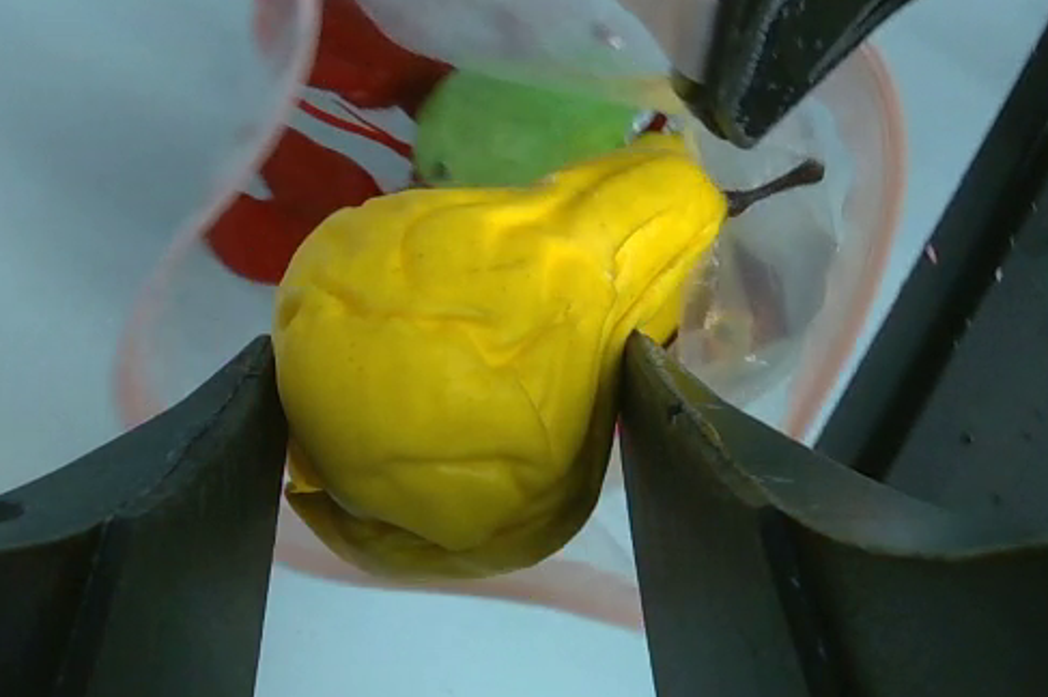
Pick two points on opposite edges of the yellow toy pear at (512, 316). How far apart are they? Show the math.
True span: about 5.2 cm
Opposite edges: (354, 209), (616, 386)
Span in the image = sqrt((616 - 354)^2 + (386 - 209)^2) = 316 px
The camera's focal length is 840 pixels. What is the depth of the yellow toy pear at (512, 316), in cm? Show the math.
Depth = focal length * true span / span in the image = 840 * 5.2 / 316 = 13.8 cm
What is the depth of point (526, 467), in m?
0.130
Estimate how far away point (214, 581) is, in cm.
9.5
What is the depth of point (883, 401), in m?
0.439
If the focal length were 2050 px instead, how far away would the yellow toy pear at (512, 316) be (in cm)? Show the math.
Depth = focal length * true span / span in the image = 2050 * 5.2 / 316 = 33.7 cm
